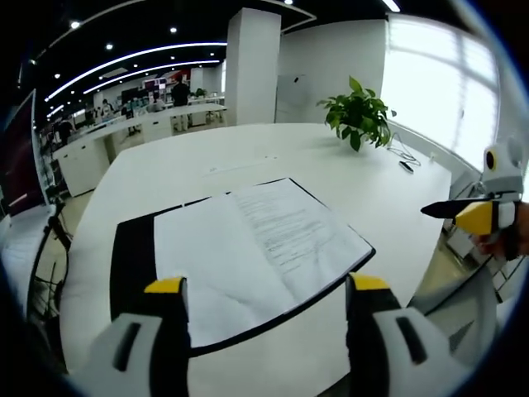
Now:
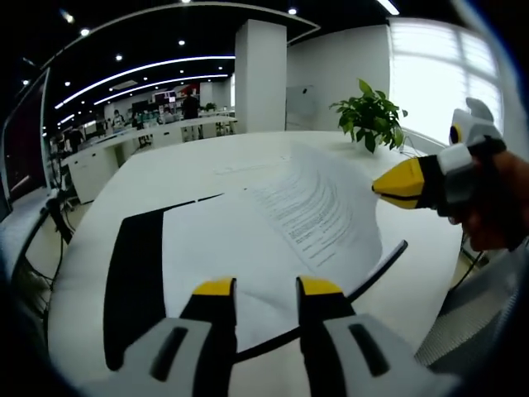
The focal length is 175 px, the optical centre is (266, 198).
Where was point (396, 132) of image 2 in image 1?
[383, 131]
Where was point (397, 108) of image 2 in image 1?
[386, 108]
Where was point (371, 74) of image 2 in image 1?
[365, 67]
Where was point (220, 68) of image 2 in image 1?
[211, 54]
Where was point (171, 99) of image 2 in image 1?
[161, 86]
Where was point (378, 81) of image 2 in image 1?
[371, 75]
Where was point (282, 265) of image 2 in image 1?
[256, 271]
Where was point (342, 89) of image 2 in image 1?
[334, 80]
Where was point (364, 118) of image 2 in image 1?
[350, 117]
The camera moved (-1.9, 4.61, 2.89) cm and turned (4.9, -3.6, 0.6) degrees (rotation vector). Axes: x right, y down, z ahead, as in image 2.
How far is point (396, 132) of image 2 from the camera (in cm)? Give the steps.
Match in image 1: (383, 131)
Lens distortion: too large to triangulate
Estimated depth ≈ 64.2 cm
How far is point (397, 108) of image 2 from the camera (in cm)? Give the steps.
Match in image 1: (386, 108)
Lens distortion: too large to triangulate
Estimated depth ≈ 58.5 cm
